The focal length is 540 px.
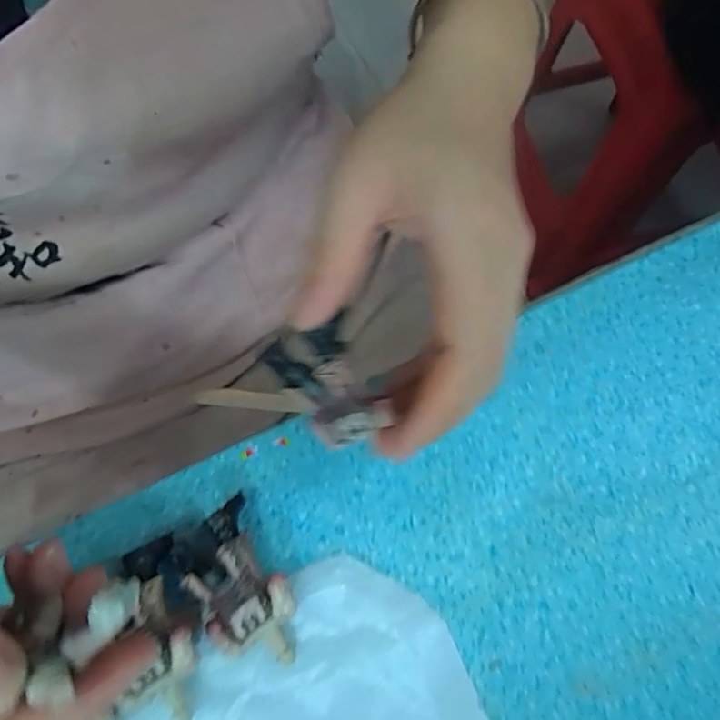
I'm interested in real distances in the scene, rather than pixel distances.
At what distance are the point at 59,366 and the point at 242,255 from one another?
129 millimetres

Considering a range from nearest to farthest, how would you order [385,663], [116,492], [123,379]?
[385,663] → [123,379] → [116,492]

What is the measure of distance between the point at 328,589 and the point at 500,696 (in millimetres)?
74

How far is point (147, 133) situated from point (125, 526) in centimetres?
15.8

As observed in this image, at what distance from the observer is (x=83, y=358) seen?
32.0 centimetres

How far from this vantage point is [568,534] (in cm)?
21.4

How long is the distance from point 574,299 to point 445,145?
0.356 ft

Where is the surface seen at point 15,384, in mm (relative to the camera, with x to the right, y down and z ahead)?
(-219, 15, 341)

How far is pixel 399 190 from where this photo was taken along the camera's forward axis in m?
0.175

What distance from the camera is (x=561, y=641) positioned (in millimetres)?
203

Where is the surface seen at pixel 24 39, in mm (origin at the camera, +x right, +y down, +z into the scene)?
(-105, -101, 168)

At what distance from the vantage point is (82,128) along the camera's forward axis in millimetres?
189

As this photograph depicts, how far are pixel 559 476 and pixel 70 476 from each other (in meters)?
0.318

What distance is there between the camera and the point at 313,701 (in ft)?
0.649

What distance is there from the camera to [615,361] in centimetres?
23.8

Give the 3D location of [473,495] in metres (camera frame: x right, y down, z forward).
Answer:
(0.046, 0.055, 0.219)

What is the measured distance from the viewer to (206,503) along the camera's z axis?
224 mm

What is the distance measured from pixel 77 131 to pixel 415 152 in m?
0.119

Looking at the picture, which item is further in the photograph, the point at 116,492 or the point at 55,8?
the point at 116,492

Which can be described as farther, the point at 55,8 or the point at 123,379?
the point at 123,379

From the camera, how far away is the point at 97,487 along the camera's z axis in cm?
36.9

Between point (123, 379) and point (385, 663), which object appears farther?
point (123, 379)

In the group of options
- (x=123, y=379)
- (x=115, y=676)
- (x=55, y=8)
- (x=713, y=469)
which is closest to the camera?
(x=115, y=676)
